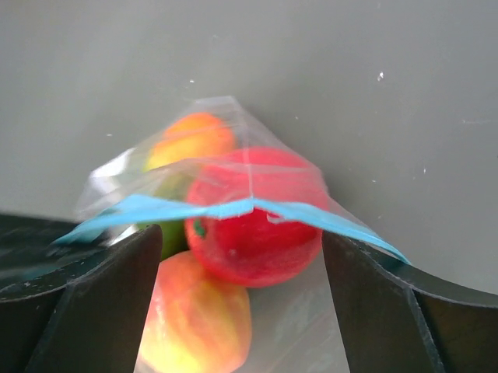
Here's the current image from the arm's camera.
If a depth image from this camera shows near things brighter, would the light-blue zip strip seen at column 135, row 209 appear darker than the red fruit seen at column 253, row 250?
Answer: no
Left or right: which direction should I push the light-blue zip strip seen at column 135, row 209 to close its gap with the photo's centre line?
Answer: right
Numbering the items starting from the image's right edge, which gets number 1, the light-blue zip strip seen at column 135, row 209 or the red fruit seen at column 253, row 250?
Answer: the red fruit
If both were the same real size, which would look bigger in the photo: the red fruit seen at column 253, row 250 or the light-blue zip strip seen at column 135, row 209?
Answer: the light-blue zip strip
